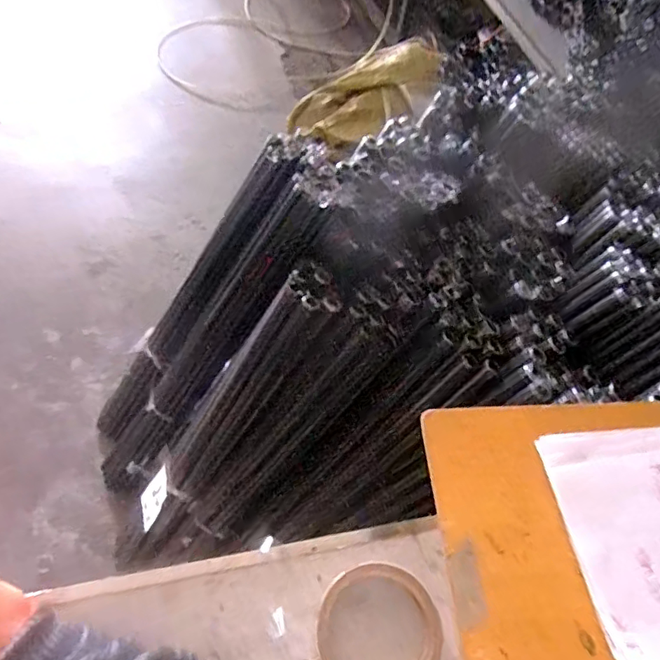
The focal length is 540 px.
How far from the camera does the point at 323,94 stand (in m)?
1.554

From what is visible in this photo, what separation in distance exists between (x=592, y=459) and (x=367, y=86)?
4.596 ft

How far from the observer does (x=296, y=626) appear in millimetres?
395

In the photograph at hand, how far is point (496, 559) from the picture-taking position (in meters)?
0.333

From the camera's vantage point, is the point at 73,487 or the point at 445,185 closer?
the point at 445,185

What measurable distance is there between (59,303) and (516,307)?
49.46 inches

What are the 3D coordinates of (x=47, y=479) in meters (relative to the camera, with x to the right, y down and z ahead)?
(-0.648, 0.343, 1.243)

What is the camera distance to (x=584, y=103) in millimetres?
770

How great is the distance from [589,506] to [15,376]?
1426 mm

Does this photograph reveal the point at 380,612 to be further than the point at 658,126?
No

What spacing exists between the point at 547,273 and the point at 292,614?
50.4 cm

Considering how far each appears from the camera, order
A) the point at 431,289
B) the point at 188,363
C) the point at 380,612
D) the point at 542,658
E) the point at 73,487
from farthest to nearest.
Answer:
the point at 73,487, the point at 188,363, the point at 431,289, the point at 380,612, the point at 542,658

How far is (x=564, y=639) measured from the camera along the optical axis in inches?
12.27

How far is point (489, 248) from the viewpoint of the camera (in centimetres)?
71.0

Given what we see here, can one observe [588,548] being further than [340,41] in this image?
No

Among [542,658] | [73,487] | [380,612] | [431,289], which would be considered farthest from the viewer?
[73,487]

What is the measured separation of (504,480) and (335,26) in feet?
8.664

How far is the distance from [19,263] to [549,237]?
143.2cm

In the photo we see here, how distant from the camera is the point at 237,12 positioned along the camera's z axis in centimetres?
228.7

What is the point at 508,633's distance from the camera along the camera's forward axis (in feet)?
1.013

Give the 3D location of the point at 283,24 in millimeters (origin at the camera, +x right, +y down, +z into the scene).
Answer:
(-195, -1283, 2273)

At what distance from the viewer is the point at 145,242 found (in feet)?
5.270

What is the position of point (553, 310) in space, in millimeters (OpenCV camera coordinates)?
(275, -25, 667)
